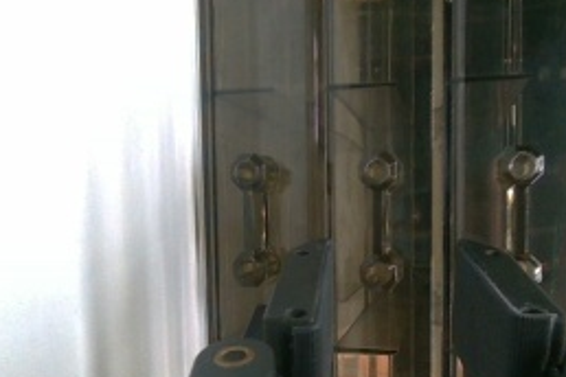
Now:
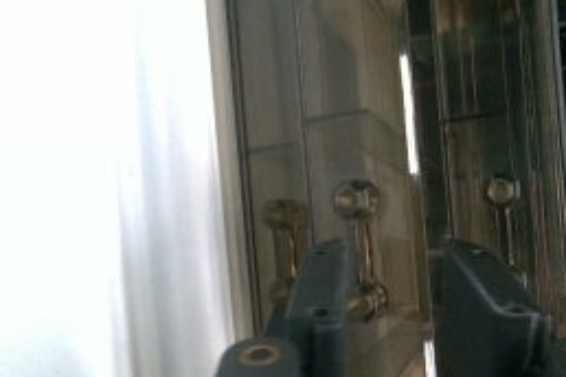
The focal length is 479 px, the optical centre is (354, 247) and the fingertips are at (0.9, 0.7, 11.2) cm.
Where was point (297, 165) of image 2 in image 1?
[275, 116]
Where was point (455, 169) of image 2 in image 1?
[466, 137]
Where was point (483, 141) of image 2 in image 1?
[505, 108]
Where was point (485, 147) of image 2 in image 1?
[508, 116]
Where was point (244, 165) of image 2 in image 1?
[208, 111]
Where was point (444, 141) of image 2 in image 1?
[456, 104]
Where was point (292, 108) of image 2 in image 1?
[274, 45]
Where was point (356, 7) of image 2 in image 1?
out of view
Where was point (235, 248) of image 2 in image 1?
[194, 209]
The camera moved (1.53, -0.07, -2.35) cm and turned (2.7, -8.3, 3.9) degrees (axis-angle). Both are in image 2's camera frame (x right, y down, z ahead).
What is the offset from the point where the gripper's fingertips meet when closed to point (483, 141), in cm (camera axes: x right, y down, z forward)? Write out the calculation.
In image 1: (505, 108)
Lens distortion: small
Corrected for the turn = (505, 108) rotated by (-2.7, 8.3, -3.9) degrees = (573, 112)
Parallax in x = 573 - 483 = 90 px
Pixels from centre = 573 - 354 = 219 px
Depth = (focal length * move right - pixels from centre * move ahead) / parallax = (479 * 1.53 - 219 * (-2.35)) / 90 = (732.87 - (-514.65)) / 90 = 1247.52 / 90 = 13.9 cm
Right of the camera = (x - centre x) * depth / focal length = (483 - 354) * 13.9 / 479 = 3.7 cm
Down from the camera = (y - centre y) * depth / focal length = (141 - 247) * 13.9 / 479 = -3.1 cm
From the fingertips = (right, down, depth) - fingertips = (3.7, -3.1, 13.9) - (0.9, 0.7, 11.2) = (2.8, -3.8, 2.7) cm
Between the fingers? no
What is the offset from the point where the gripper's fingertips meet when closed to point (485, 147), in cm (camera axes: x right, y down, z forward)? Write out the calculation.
In image 1: (508, 116)
Lens distortion: small
Corrected for the turn = (508, 116) rotated by (-2.7, 8.3, -3.9) degrees = (577, 120)
Parallax in x = 577 - 485 = 92 px
Pixels from centre = 577 - 354 = 223 px
Depth = (focal length * move right - pixels from centre * move ahead) / parallax = (479 * 1.53 - 223 * (-2.35)) / 92 = (732.87 - (-524.05)) / 92 = 1256.92 / 92 = 13.7 cm
Right of the camera = (x - centre x) * depth / focal length = (485 - 354) * 13.7 / 479 = 3.7 cm
Down from the camera = (y - centre y) * depth / focal length = (147 - 247) * 13.7 / 479 = -2.9 cm
From the fingertips = (right, down, depth) - fingertips = (3.7, -2.9, 13.7) - (0.9, 0.7, 11.2) = (2.8, -3.6, 2.5) cm
Between the fingers? no
